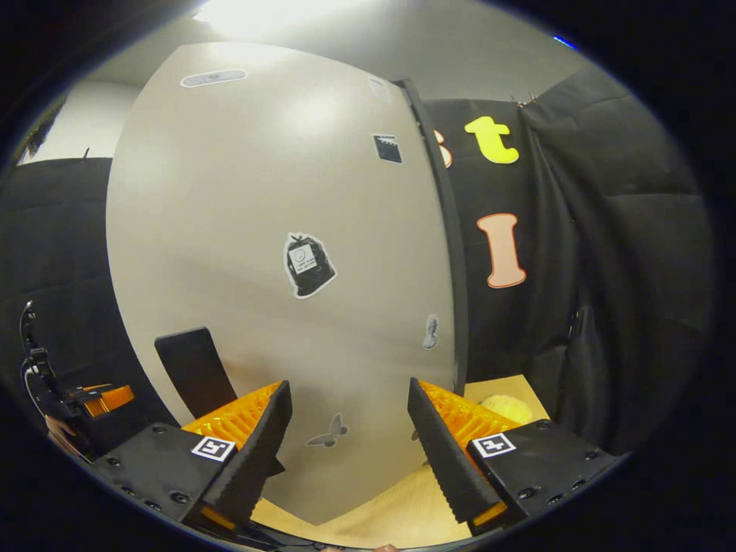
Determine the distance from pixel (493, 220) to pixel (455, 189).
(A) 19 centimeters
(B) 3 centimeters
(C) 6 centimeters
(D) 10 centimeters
(A) 19 centimeters
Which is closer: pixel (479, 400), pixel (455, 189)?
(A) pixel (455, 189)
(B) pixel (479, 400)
(B) pixel (479, 400)
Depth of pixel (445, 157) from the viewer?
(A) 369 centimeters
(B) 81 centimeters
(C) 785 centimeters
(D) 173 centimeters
(B) 81 centimeters
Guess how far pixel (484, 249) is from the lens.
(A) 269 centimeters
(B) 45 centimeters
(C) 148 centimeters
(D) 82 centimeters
(D) 82 centimeters
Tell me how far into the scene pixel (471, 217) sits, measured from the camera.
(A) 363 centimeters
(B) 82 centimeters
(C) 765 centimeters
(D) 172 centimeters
(B) 82 centimeters
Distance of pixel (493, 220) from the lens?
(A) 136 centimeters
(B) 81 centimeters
(B) 81 centimeters
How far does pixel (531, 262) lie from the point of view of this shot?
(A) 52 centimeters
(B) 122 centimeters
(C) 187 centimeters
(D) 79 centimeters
(D) 79 centimeters
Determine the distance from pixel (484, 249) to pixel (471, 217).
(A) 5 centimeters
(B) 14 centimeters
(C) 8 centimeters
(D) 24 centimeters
(B) 14 centimeters
